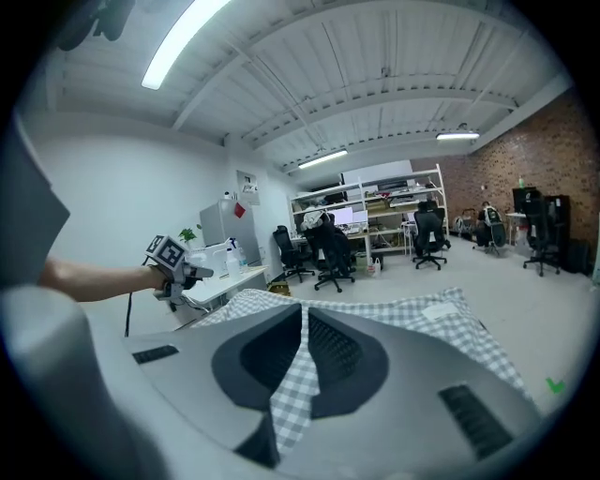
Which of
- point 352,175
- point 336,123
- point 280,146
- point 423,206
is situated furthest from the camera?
point 352,175

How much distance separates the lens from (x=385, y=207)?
2878 mm

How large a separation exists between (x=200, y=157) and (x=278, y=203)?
207.6cm

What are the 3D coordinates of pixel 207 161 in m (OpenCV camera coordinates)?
(-1.442, -1.193, 1.752)

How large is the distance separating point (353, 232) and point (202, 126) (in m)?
3.190

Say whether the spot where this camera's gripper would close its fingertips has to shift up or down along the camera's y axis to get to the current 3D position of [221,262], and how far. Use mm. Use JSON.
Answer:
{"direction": "down", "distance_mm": 127}

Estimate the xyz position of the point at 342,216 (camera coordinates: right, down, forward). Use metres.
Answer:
(0.887, -0.510, 2.963)

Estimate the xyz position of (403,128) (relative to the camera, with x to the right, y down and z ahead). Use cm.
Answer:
(227.3, -247.5, 223.2)

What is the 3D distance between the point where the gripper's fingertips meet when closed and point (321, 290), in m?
2.170

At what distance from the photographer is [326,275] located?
238.2cm

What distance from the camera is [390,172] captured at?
4.673m

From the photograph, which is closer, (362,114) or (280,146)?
(362,114)

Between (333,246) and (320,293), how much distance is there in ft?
2.450

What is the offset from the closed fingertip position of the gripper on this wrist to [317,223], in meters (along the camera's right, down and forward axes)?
(0.206, -0.258, 1.680)

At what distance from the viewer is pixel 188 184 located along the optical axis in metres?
1.503

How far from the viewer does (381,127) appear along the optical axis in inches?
89.03

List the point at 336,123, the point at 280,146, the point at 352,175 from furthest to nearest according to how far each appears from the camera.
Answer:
the point at 352,175 > the point at 280,146 > the point at 336,123

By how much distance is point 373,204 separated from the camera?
9.787 feet

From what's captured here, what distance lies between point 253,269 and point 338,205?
2.841 metres

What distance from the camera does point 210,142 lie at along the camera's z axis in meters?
1.771

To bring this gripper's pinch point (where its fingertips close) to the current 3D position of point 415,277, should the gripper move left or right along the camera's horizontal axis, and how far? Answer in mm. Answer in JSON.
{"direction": "right", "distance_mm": 1769}

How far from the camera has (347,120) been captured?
2098 mm

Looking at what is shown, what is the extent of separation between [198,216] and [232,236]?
650mm

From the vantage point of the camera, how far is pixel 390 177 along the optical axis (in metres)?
2.805

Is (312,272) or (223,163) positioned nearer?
(223,163)

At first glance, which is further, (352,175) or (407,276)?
(352,175)

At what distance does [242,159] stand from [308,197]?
6.970ft
